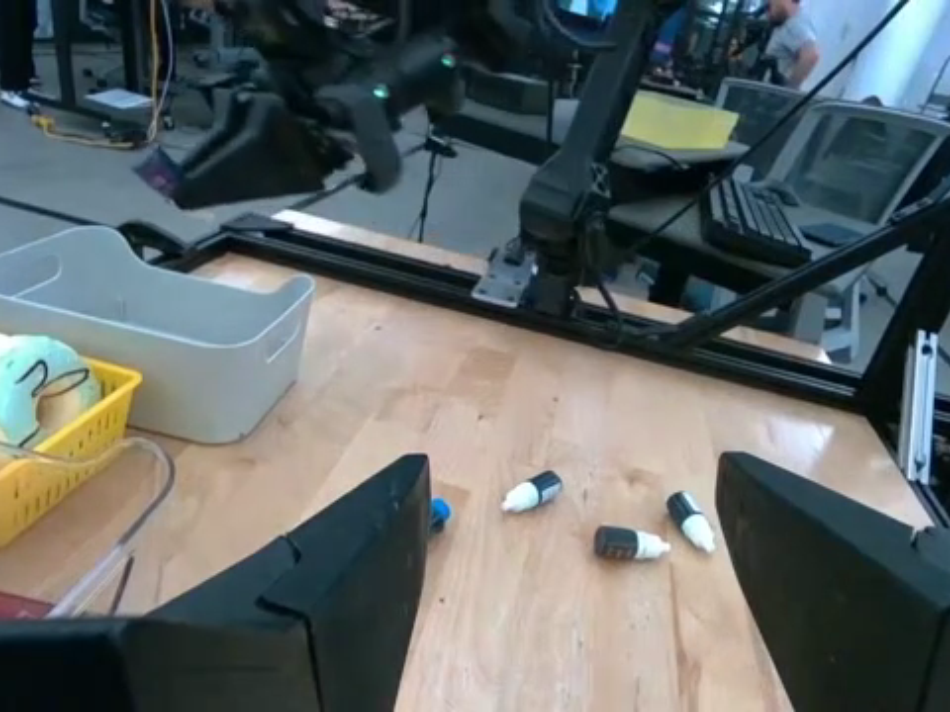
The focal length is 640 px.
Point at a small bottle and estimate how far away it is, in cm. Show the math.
Position in the image: (539, 487)
Edges: (501, 509), (558, 480)
Span in pixels = √((558 − 501)² + (509 − 480)²) = 64 px
True span ≈ 4.6 cm
Distance from the camera = focal length × true span / span in pixels = 640 × 4.6 / 64 = 46.0 cm
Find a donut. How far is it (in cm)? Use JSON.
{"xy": [28, 386], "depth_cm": 32.9}
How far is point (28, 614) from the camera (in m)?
0.270
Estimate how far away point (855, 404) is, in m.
0.678
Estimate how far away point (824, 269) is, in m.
0.619
